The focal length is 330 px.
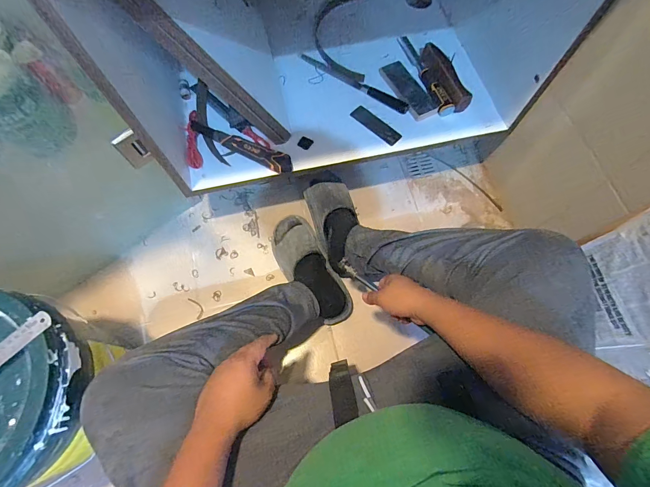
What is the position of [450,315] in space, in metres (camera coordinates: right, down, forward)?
(0.173, 0.099, 0.454)

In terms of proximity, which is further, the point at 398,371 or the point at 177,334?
the point at 177,334

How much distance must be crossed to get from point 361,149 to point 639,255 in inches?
21.24

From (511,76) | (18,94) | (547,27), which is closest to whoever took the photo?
(547,27)

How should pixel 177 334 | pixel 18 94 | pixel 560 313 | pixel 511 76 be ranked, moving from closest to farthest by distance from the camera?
pixel 560 313
pixel 177 334
pixel 511 76
pixel 18 94

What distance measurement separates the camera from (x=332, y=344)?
0.772 meters

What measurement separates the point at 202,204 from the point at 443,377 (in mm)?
733

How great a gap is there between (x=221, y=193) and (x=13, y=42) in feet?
2.030

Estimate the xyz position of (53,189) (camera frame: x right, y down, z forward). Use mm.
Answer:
(-814, -161, 989)

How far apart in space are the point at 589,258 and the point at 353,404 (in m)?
0.428

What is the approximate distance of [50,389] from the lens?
1.456 feet

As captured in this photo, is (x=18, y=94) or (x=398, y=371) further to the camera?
(x=18, y=94)

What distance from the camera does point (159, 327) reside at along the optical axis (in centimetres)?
77.4

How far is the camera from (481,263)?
53.9cm

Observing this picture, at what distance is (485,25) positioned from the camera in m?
0.796

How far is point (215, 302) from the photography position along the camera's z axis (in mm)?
804

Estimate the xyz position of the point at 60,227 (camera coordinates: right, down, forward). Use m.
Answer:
(-0.825, -0.049, 1.026)

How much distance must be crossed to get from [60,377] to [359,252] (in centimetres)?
54.6

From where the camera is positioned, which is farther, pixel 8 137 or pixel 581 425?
pixel 8 137

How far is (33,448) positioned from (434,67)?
1041 mm

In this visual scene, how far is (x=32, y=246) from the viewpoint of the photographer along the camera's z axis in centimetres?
102.2

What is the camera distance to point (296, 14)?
88.7cm

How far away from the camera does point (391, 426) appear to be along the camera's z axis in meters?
0.317
